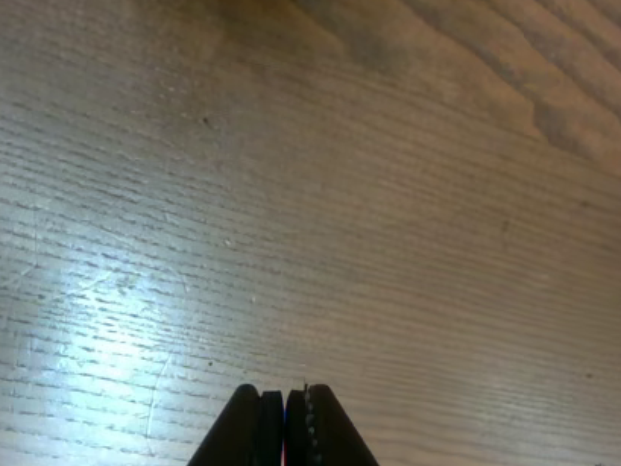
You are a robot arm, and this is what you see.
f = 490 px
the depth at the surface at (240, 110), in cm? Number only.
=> 15.9
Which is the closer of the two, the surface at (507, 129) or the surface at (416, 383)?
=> surface at (507, 129)
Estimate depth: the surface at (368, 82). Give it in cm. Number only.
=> 16.8
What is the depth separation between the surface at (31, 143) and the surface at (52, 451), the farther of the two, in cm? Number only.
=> 4.6
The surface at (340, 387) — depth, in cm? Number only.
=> 22.0
